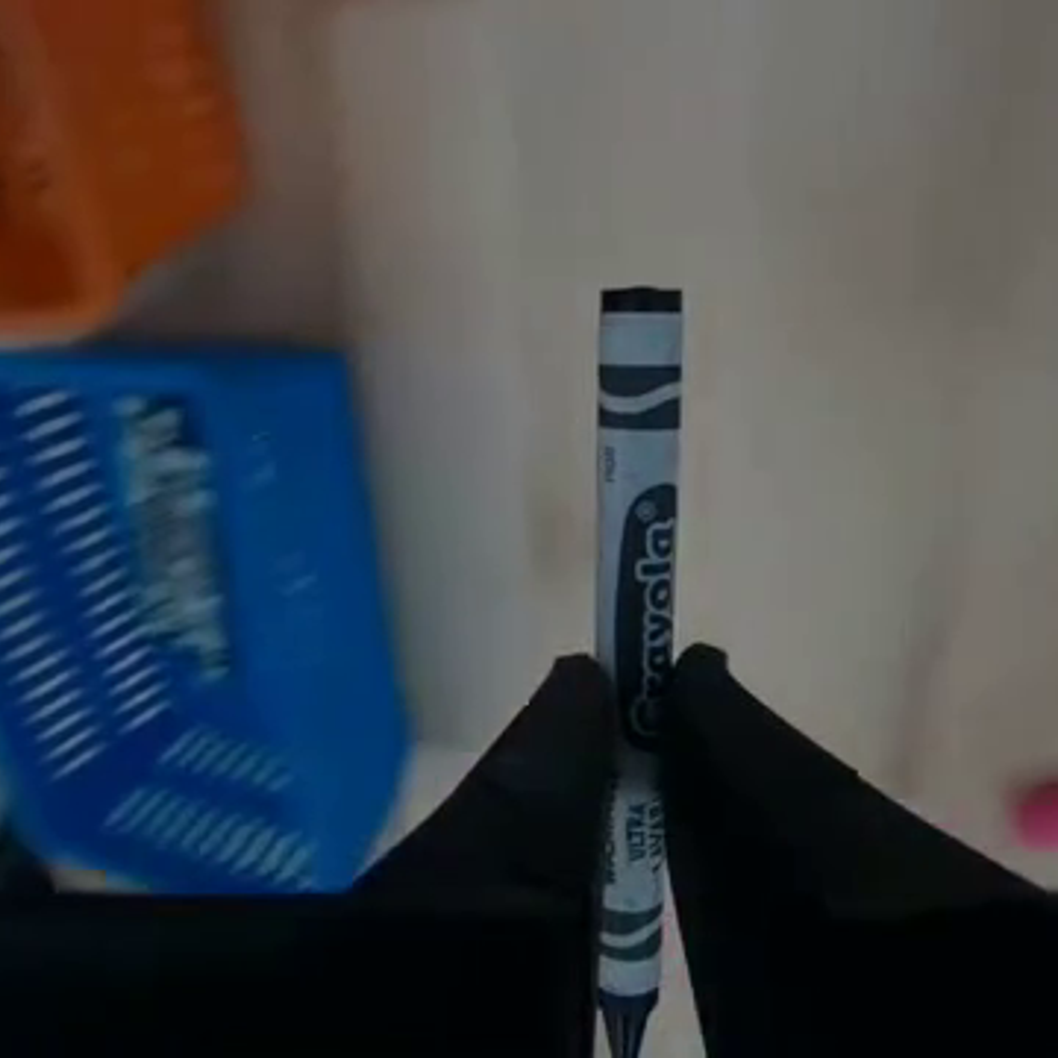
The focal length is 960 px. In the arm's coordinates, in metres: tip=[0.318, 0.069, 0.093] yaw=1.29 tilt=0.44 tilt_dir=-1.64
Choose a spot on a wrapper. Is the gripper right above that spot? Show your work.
Wrapper: pixel (639, 700)
Where the gripper would land: (799, 429)
Error right in the picture ≈ 0.004 m
Error up in the picture ≈ 0.005 m, after correcting for the viewing angle (in raw pixels, the point is below the landing spot)
Picture right, in the arm's axes = (cos(yaw), sin(yaw)) = (cos(1.29), sin(1.29)) = (0.277, 0.961)
Picture up, in the arm's axes = (-sin(yaw), cos(yaw)) = (-0.961, 0.277)
Move = error right × picture right + error up × picture up = 0.004 × (0.277, 0.961) + 0.005 × (-0.961, 0.277) = (-0.004, 0.005) m
Target = tip + move = (0.318, 0.069) + (-0.004, 0.005) = (0.314, 0.074) m
Length of the move = √((-0.004)² + 0.005²) = 0.006 m
Lined up (within 0.02 m)? 0.006 < 0.02, so yes
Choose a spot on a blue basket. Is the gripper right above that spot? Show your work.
Blue basket: pixel (119, 589)
Where the gripper would land: (799, 429)
Error right in the picture ≈ -0.190 m
Error up in the picture ≈ -0.076 m
Picture right, in the arm's axes = (cos(yaw), sin(yaw)) = (cos(1.29), sin(1.29)) = (0.277, 0.961)
Picture up, in the arm's axes = (-sin(yaw), cos(yaw)) = (-0.961, 0.277)
Move = error right × picture right + error up × picture up = -0.190 × (0.277, 0.961) + (-0.076) × (-0.961, 0.277) = (0.020, -0.204) m
Target = tip + move = (0.318, 0.069) + (0.020, -0.204) = (0.338, -0.135) m
Length of the move = √(0.020² + (-0.204)²) = 0.205 m
Lined up (within 0.02 m)? 0.205 ≥ 0.02, so no
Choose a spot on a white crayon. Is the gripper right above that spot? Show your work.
White crayon: pixel (639, 504)
Where the gripper would land: (799, 429)
Error right in the picture ≈ 0.001 m
Error up in the picture ≈ 0.025 m, after correcting for the viewing angle (in raw pixels, the point is below the landing spot)
Picture right, in the arm's axes = (cos(yaw), sin(yaw)) = (cos(1.29), sin(1.29)) = (0.277, 0.961)
Picture up, in the arm's axes = (-sin(yaw), cos(yaw)) = (-0.961, 0.277)
Move = error right × picture right + error up × picture up = 0.001 × (0.277, 0.961) + 0.025 × (-0.961, 0.277) = (-0.024, 0.008) m
Target = tip + move = (0.318, 0.069) + (-0.024, 0.008) = (0.294, 0.077) m
Length of the move = √((-0.024)² + 0.008²) = 0.025 m
Lined up (within 0.02 m)? 0.025 ≥ 0.02, so no
